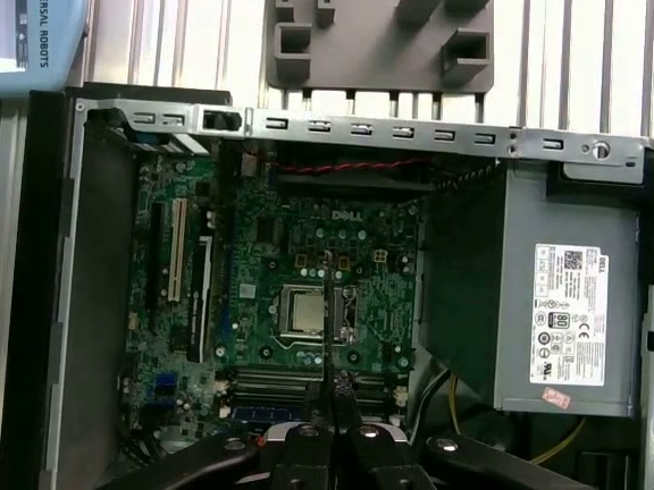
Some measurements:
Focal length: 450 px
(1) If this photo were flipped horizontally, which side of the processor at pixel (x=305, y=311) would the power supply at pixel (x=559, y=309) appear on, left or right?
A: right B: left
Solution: B
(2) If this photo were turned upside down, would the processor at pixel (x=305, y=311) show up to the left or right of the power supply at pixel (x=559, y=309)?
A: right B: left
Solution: A
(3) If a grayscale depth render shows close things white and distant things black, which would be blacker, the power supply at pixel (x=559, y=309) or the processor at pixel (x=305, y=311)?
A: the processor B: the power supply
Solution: A
